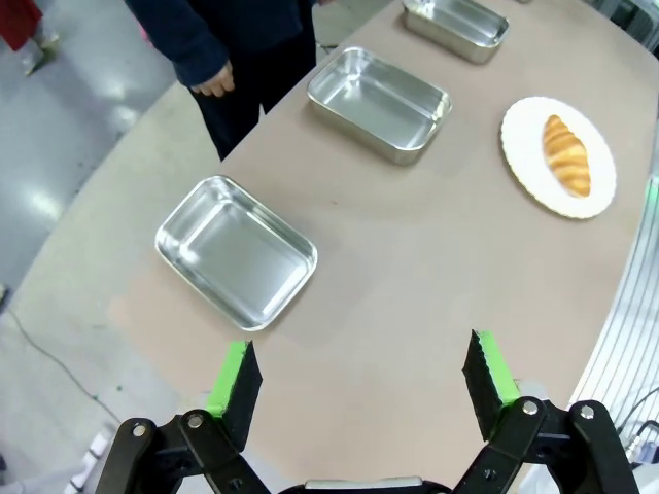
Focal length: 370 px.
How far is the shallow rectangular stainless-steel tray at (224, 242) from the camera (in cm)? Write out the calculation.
Physical size: about 19.1 cm
Edges: (181, 203), (291, 298)
Size in pixels = sqrt((291 - 181)^2 + (298 - 203)^2) = 145 px
Depth = focal length * physical size / size in pixels = 370 * 19.1 / 145 = 48.7 cm
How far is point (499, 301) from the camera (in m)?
0.462
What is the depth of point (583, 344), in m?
0.438
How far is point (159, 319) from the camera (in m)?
0.467
